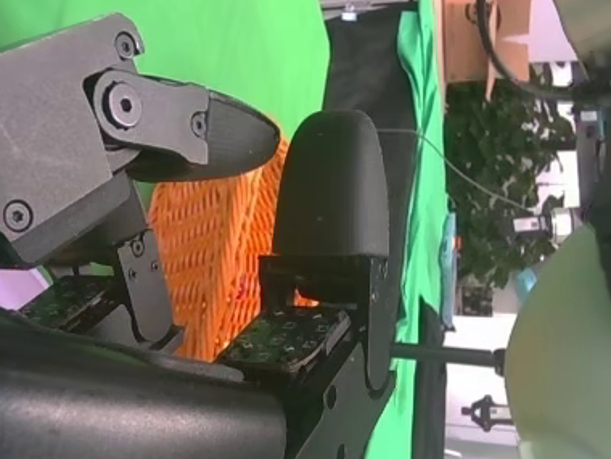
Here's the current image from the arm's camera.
depth reading for the spot at (389, 116):
1.21 m
the spot at (505, 168) observed depth:
4.54 m
more remote of the spot at (481, 118) and the spot at (561, 16):
the spot at (481, 118)
farther of the spot at (258, 82) and the spot at (507, 168):
the spot at (507, 168)
the spot at (533, 36) depth estimate:
2.69 m
